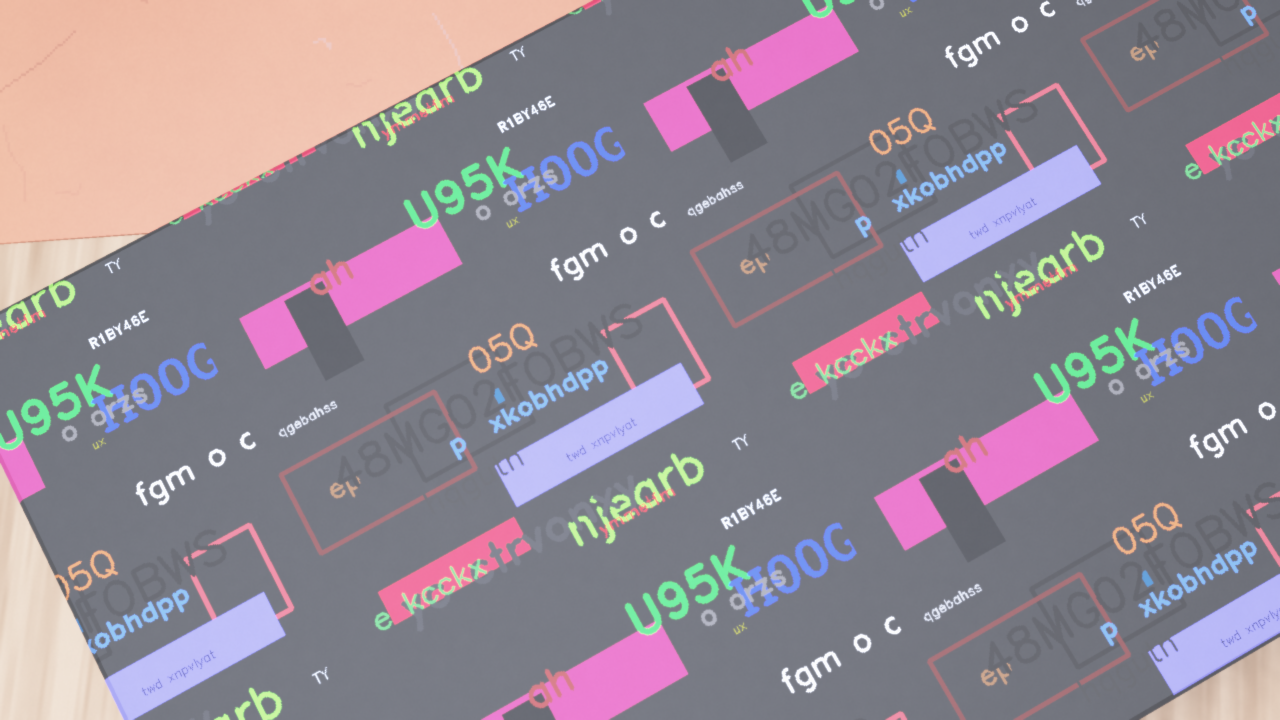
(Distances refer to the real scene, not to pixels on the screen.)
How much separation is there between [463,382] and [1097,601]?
0.085 m

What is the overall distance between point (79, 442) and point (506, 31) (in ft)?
0.341

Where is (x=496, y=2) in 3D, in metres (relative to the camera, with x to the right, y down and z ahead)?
(-0.024, -0.061, 0.261)

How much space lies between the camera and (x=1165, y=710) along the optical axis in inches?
9.43

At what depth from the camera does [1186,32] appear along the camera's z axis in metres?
0.207

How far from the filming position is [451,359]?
7.85 inches

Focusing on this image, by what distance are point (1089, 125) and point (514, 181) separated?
0.253 feet

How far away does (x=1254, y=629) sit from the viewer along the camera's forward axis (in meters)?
0.193

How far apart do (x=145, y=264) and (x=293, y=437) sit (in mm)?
31

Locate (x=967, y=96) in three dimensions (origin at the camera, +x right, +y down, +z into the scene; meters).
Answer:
(0.044, -0.035, 0.206)

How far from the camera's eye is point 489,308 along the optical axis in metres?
0.201

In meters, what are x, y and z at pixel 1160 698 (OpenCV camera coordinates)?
(0.065, 0.042, 0.191)

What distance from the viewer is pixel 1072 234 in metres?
0.202

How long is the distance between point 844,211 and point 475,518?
63 millimetres

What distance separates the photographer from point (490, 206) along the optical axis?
203mm

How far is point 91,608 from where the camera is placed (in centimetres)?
19.4

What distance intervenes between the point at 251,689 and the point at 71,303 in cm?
5.6

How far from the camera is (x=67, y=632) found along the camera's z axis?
24.3 cm
